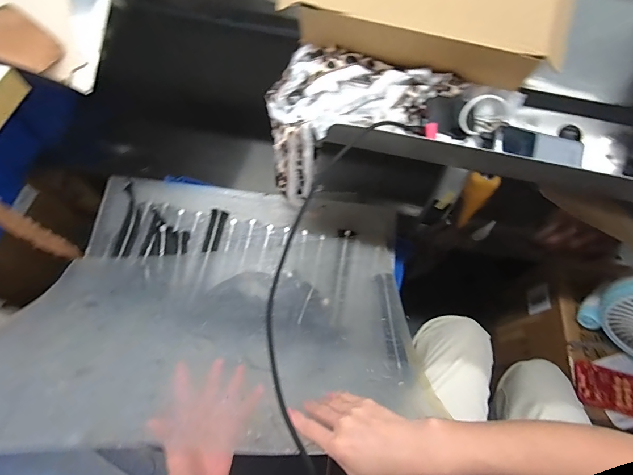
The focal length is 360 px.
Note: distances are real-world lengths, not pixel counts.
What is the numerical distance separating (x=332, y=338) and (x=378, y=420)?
26.3 centimetres

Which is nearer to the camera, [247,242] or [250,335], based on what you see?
[250,335]

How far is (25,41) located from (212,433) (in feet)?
2.154

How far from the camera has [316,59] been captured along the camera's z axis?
528mm

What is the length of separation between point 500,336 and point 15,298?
1.396 m

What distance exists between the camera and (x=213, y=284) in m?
0.695

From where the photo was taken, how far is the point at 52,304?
582mm

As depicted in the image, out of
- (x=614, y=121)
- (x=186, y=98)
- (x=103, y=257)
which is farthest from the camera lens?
(x=186, y=98)

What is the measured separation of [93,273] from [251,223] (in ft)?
1.024

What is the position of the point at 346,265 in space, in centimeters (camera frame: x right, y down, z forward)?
(6.2, 5.7, 72.3)

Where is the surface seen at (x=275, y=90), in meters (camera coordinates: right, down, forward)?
(-0.070, -0.250, 0.604)

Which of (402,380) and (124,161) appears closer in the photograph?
(402,380)

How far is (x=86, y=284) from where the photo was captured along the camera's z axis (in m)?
0.653

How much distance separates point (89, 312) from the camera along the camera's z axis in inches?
22.43

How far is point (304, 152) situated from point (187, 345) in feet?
1.099

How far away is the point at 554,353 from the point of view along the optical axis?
0.780 metres

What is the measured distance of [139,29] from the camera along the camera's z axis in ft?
3.140

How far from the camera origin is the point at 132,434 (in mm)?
329

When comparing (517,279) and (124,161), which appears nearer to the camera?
(517,279)

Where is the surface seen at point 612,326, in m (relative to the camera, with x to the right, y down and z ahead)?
(0.590, 0.177, 0.698)

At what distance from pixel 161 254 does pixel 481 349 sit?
0.635 m

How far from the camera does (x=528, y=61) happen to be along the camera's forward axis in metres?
0.449

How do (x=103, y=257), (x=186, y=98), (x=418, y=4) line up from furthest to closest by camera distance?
1. (x=186, y=98)
2. (x=103, y=257)
3. (x=418, y=4)
